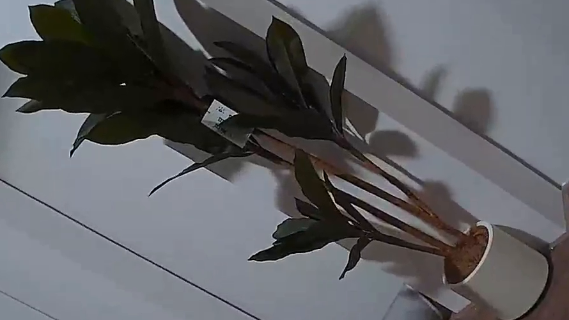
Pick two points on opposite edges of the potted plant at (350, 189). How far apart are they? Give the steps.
Actual size ≈ 146.7 cm
Edges: (38, 5), (537, 299)
Size in the image = √((537 - 38)² + (299 - 5)²) = 579 px
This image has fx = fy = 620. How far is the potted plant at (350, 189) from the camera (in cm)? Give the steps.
Depth = focal length · actual size / size in the image = 620 · 146.7 / 579 = 157.1 cm
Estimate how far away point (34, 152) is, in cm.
236.6
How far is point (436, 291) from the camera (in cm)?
206.6
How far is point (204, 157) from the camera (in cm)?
189.3
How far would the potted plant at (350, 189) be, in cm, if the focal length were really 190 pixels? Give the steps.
Depth = focal length · actual size / size in the image = 190 · 146.7 / 579 = 48.1 cm
